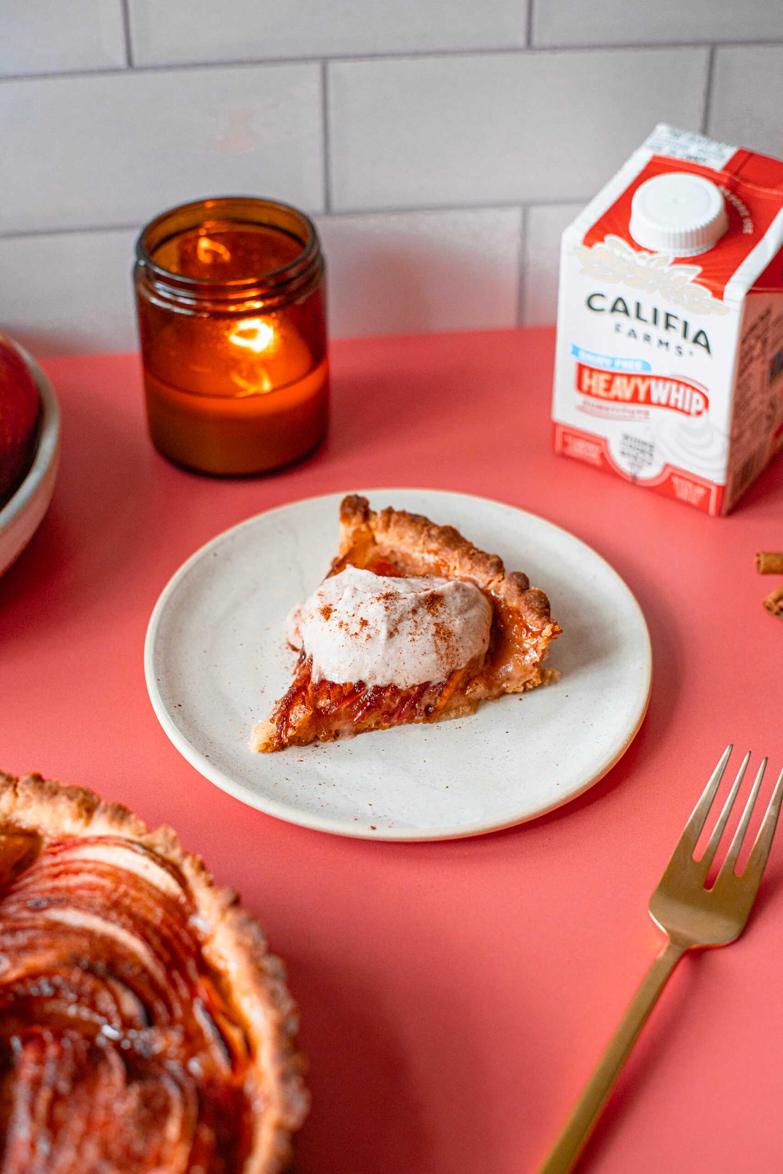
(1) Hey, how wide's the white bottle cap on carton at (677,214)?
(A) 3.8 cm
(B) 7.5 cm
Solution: (A)
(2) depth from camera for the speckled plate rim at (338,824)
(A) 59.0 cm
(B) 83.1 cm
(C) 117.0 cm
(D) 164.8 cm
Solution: (A)
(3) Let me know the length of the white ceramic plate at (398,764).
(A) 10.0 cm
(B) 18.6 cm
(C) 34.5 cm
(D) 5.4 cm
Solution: (B)
